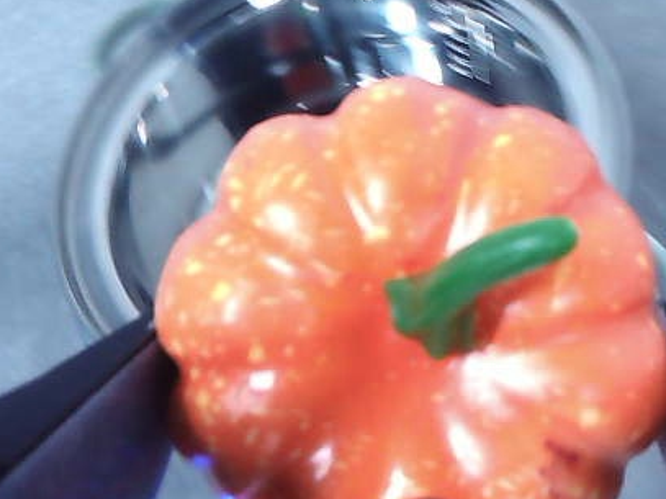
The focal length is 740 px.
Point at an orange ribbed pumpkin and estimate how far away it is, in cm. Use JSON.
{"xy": [421, 339], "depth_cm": 9.0}
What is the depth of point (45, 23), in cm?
58.1
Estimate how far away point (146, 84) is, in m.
0.363
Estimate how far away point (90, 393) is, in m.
0.078
